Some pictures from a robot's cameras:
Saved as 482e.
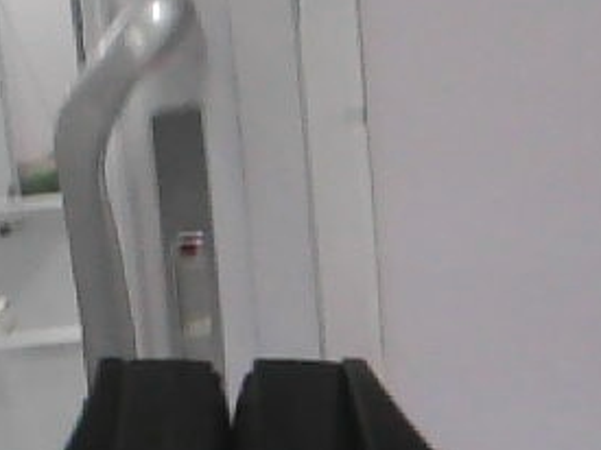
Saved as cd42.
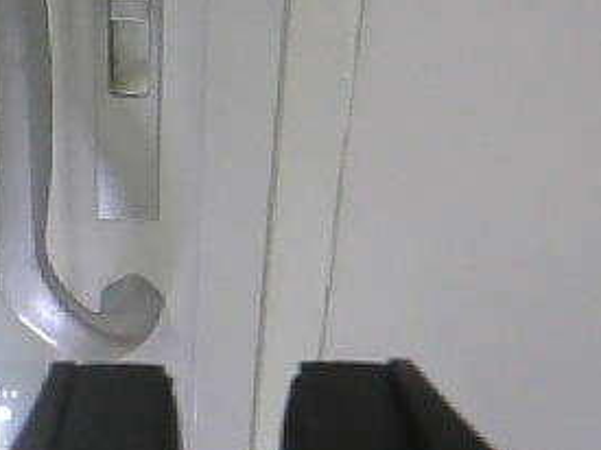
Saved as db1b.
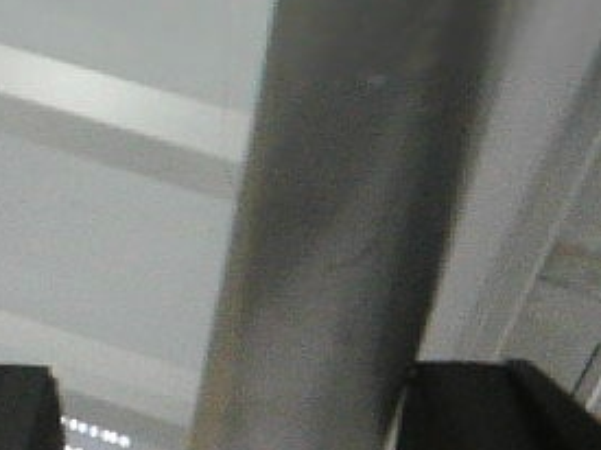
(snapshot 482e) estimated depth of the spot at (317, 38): 51.9 centimeters
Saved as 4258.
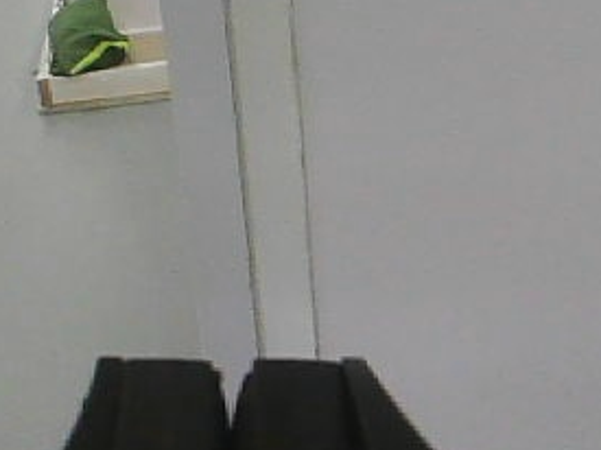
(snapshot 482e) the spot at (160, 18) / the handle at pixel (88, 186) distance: 8.2 centimeters
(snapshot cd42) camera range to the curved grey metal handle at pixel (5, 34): 35.5 centimeters
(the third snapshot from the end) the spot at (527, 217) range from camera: 51.0 centimeters
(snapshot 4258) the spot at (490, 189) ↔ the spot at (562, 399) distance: 14.6 centimeters
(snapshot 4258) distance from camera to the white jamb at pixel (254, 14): 49.1 centimeters
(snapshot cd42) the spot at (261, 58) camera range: 43.1 centimeters
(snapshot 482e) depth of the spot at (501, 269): 56.2 centimeters
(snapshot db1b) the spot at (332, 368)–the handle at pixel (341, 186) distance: 2.2 centimeters
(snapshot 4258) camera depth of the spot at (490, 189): 56.6 centimeters
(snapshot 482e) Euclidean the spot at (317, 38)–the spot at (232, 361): 16.5 centimeters
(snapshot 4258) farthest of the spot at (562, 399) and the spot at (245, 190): the spot at (562, 399)
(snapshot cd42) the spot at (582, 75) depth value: 46.7 centimeters
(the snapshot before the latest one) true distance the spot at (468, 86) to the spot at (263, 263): 2.5 centimeters
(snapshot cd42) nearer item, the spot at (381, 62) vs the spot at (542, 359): the spot at (381, 62)
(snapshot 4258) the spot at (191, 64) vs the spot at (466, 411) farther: the spot at (466, 411)
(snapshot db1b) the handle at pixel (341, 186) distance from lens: 9.4 centimeters
